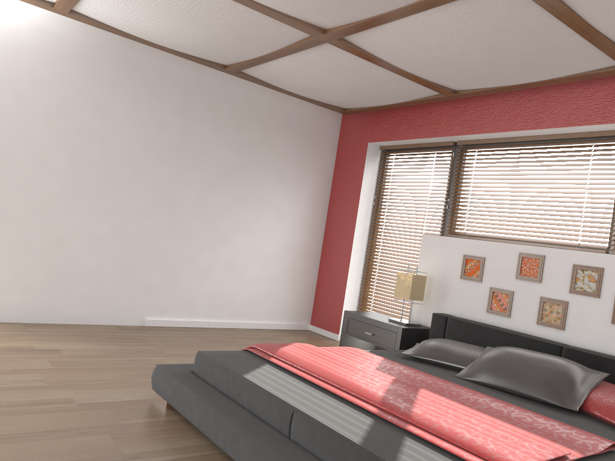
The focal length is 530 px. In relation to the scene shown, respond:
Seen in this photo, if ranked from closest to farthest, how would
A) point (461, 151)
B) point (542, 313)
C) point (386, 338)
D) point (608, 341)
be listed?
1. point (608, 341)
2. point (542, 313)
3. point (386, 338)
4. point (461, 151)

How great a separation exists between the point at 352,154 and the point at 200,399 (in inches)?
149

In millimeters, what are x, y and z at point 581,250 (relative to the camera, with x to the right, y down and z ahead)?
(1987, 146, 3869)

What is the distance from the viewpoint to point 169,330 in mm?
4788

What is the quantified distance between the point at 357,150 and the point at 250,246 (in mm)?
1543

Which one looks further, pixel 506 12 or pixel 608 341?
pixel 608 341

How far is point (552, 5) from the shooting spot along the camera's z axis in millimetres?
2704

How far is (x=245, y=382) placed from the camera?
248 cm

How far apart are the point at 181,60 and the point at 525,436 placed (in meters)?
4.13

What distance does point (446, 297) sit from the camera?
174 inches

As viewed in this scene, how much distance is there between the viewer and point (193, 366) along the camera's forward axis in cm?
290

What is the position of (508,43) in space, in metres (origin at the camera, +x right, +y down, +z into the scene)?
(1.20, -1.11, 3.17)

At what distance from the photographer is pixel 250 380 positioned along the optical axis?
8.09ft

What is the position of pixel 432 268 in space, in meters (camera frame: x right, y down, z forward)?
(1.08, 0.32, 4.59)

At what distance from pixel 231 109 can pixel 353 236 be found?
1785 millimetres

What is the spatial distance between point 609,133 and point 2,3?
4.55 meters

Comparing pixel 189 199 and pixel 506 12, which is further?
pixel 189 199

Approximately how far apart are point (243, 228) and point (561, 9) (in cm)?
345

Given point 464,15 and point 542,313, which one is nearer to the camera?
point 464,15

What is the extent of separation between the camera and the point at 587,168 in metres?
3.94

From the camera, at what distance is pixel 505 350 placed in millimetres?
3205

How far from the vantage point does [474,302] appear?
422 centimetres

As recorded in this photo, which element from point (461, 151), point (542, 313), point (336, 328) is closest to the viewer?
point (542, 313)
